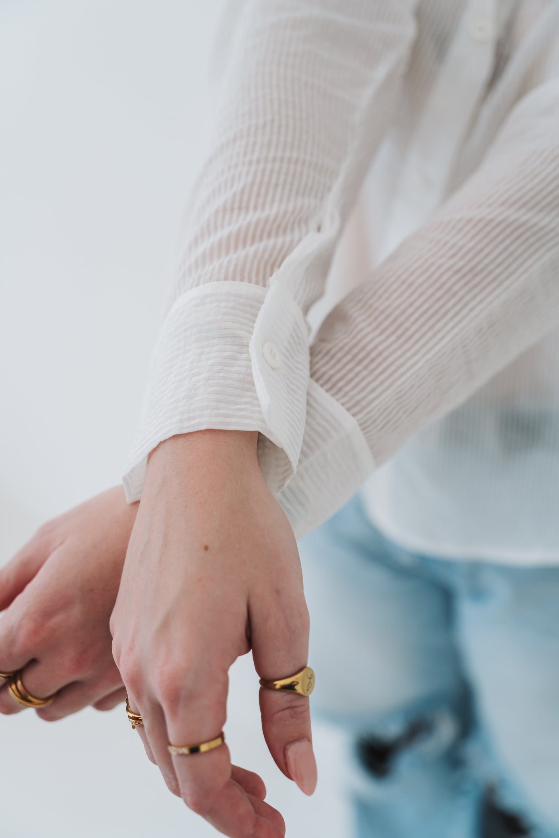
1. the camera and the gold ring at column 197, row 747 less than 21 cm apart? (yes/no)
no
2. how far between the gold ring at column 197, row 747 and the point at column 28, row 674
Best guess: 10.8 cm.
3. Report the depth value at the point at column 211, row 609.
Roughly 29.0 cm from the viewpoint.
